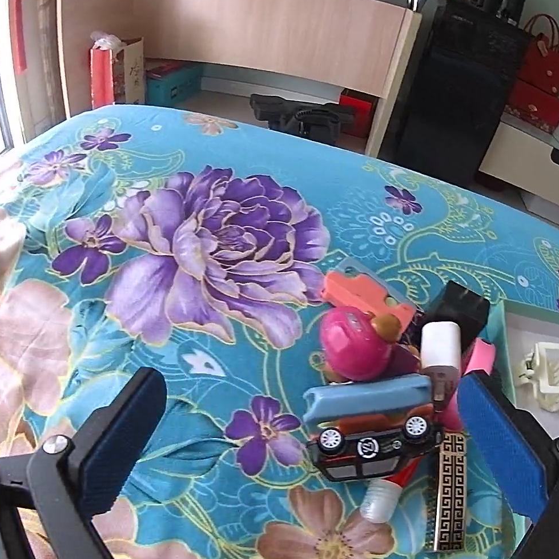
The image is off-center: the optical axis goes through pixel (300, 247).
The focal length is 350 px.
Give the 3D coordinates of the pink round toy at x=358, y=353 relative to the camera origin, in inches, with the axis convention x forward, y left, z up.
(6.7, -1.0, -1.7)

